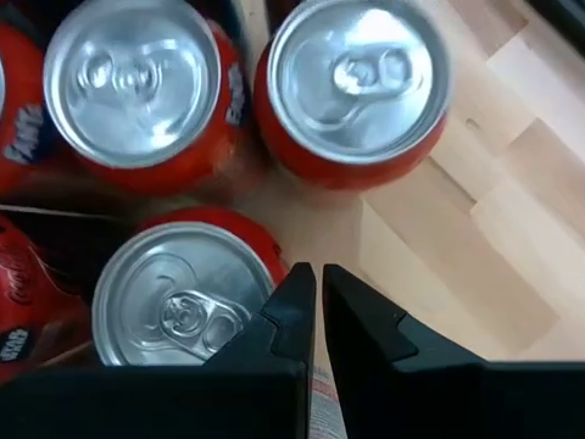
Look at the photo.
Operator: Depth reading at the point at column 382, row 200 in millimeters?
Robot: Approximately 280 mm.
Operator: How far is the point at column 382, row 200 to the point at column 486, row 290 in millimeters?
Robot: Approximately 96 mm.
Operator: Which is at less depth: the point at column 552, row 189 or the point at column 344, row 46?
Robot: The point at column 344, row 46.
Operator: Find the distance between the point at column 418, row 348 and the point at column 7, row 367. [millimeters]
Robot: Approximately 132 mm.
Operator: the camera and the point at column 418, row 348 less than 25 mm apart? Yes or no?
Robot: No.
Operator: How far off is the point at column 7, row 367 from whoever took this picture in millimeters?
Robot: Approximately 126 mm.
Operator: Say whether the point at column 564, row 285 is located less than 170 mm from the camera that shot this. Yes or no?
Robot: No.
